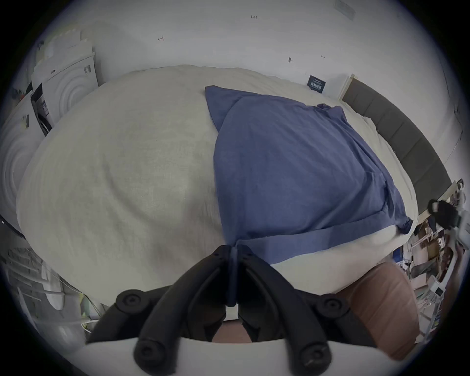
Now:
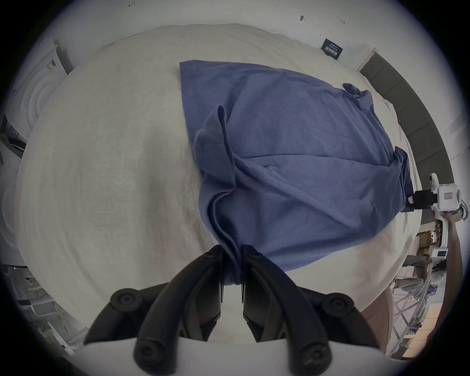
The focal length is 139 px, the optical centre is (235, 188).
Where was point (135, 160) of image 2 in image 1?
[180, 124]
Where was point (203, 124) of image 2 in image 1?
[221, 115]
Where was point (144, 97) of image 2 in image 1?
[184, 102]
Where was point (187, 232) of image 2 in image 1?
[209, 152]
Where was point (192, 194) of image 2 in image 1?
[214, 138]
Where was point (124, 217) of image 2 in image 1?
[168, 145]
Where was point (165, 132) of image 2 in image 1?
[199, 116]
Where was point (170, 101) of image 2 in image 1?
[201, 105]
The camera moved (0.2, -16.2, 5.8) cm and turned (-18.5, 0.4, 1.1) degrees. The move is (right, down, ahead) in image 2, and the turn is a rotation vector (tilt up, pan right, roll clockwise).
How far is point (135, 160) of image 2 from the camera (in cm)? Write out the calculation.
Match in image 1: (180, 124)
Lens distortion: too large to triangulate
Estimated depth ≈ 13.1 cm
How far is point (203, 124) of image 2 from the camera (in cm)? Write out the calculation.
Match in image 1: (221, 115)
Lens distortion: too large to triangulate
Estimated depth ≈ 15.5 cm
